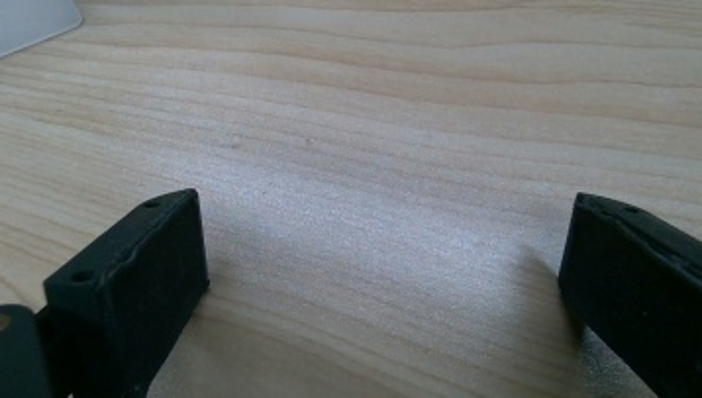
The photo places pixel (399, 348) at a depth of 9.3 cm.
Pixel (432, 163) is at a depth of 11.4 cm.
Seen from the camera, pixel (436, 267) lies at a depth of 10.1 cm.
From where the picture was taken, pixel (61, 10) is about 13.8 cm away.
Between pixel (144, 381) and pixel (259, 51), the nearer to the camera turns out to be pixel (144, 381).
